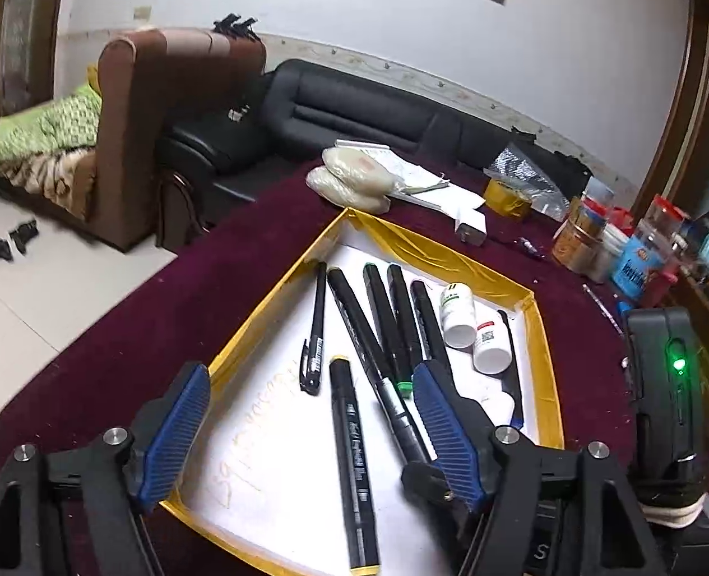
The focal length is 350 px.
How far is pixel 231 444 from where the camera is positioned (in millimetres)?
169

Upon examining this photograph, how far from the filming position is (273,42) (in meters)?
1.516

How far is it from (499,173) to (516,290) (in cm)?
125.3

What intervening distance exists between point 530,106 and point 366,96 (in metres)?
0.874

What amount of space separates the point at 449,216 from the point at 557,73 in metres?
1.560

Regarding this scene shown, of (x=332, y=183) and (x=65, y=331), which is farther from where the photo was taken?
(x=65, y=331)

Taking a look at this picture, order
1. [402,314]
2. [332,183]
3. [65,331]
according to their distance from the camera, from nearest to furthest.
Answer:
[402,314] → [332,183] → [65,331]

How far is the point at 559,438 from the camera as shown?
19.7cm

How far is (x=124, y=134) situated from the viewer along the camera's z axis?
36.18 inches

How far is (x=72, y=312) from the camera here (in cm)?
92.9

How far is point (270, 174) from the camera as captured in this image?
131.5cm

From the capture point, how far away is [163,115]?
1.053 m

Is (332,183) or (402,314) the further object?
(332,183)

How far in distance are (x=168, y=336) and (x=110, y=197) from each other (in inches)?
49.45

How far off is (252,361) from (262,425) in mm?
47

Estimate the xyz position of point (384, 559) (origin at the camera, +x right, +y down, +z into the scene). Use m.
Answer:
(0.021, 0.144, 0.142)

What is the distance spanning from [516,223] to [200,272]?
61.2cm

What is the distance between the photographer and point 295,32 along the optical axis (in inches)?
58.04

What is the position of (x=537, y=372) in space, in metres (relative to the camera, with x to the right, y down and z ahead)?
(0.163, 0.074, 0.270)

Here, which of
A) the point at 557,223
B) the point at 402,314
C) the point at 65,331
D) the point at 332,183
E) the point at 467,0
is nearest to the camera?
the point at 402,314

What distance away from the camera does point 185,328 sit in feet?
0.709

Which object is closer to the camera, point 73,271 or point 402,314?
point 402,314

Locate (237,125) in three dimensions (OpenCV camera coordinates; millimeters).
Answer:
(-488, -702, 1315)
